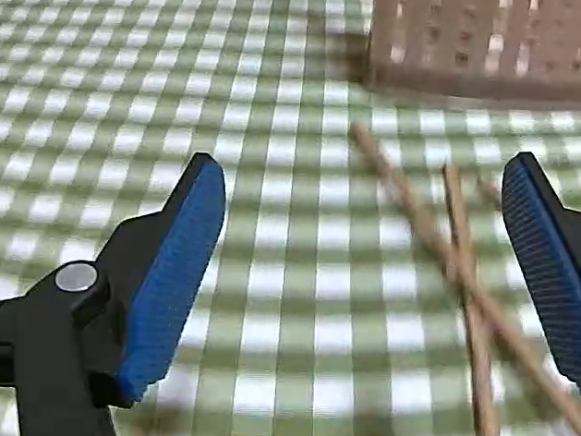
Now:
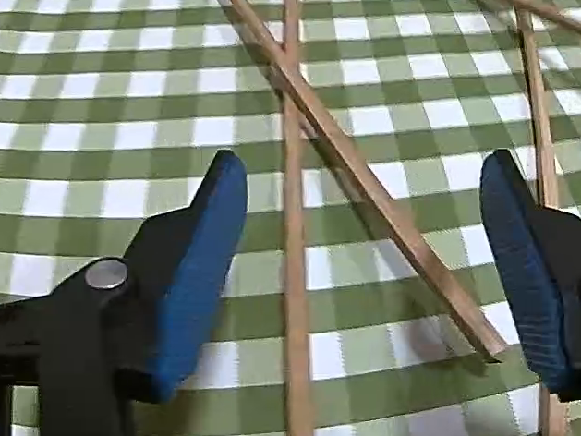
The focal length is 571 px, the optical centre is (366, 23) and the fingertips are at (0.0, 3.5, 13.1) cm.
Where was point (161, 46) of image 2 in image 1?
[339, 239]
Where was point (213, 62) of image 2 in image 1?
[393, 259]
